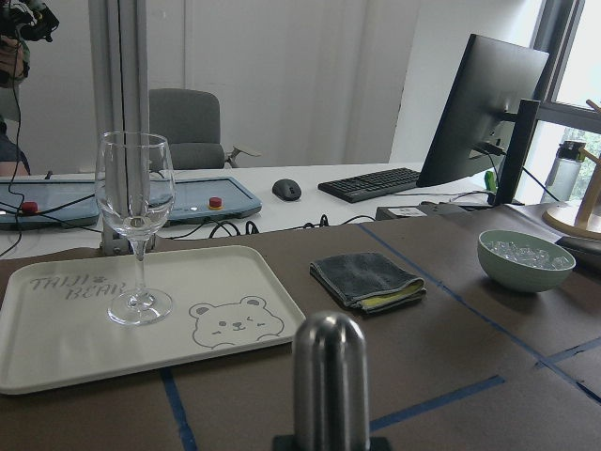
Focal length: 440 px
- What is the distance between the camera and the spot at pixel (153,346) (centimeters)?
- Around 44.8 centimeters.
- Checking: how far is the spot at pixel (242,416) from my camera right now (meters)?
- Roughly 0.380 meters from the viewpoint.
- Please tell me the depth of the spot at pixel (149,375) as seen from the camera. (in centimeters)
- 41.3 centimeters.
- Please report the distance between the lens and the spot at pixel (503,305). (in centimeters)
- I'd estimate 60.4 centimeters.
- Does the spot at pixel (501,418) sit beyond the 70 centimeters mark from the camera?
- nope
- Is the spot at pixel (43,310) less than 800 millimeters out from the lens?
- yep
